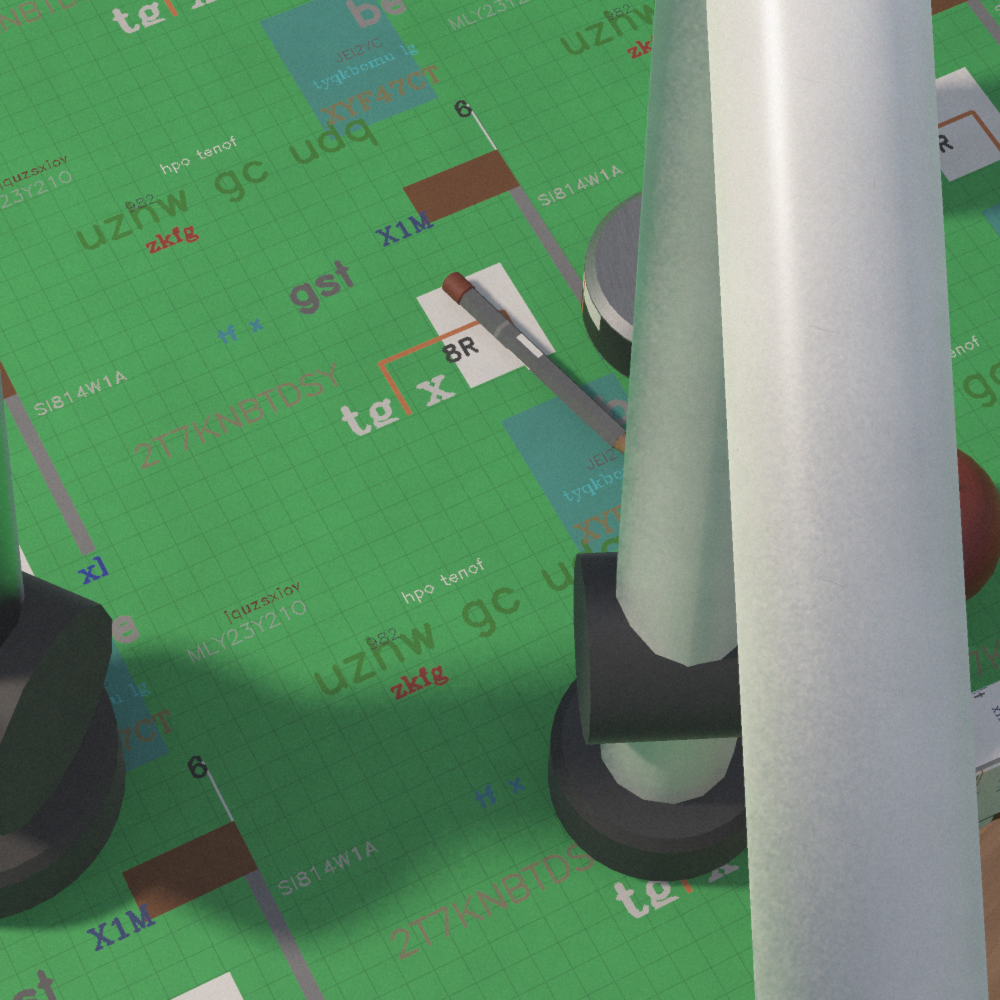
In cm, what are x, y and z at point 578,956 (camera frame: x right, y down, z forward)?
(2.8, 16.4, 96.8)

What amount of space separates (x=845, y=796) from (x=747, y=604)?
0.152 feet

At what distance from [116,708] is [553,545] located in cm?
18.0

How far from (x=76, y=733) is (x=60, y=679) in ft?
0.144

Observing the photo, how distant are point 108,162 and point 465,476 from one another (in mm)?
214

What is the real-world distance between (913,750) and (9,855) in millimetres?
479

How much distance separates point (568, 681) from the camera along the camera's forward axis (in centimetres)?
102.2

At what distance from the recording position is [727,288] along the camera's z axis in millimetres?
574

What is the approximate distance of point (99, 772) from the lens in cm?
96.2

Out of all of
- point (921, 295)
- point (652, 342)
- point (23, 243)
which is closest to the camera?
point (921, 295)

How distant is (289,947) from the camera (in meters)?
0.968

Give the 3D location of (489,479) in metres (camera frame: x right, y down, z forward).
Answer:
(-0.004, -0.008, 1.065)

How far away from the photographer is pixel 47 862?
3.110 feet

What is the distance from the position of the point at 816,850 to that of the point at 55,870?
46.9cm

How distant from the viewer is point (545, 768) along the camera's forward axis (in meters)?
1.004

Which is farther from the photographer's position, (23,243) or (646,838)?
(23,243)

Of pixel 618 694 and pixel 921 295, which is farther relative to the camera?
pixel 618 694

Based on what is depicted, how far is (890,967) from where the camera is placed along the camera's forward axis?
54.1 centimetres

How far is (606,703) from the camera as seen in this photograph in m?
0.876

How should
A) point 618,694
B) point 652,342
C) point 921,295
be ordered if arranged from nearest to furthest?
point 921,295
point 652,342
point 618,694

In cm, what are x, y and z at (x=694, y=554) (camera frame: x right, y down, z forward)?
(6.0, 1.7, 82.9)

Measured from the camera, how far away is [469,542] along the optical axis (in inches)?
41.36
